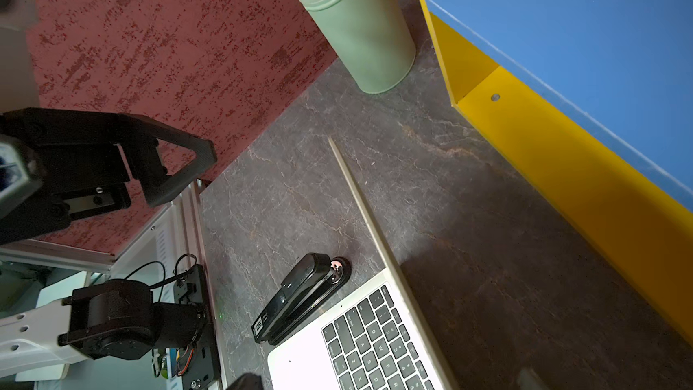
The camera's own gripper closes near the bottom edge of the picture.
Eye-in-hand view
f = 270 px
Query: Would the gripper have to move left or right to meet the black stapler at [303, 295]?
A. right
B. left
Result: B.
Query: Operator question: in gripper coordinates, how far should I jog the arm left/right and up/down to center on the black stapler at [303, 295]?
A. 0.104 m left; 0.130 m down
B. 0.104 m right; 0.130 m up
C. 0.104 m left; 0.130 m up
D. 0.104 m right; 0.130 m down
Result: A.
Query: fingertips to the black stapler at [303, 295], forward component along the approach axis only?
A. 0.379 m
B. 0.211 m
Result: B.
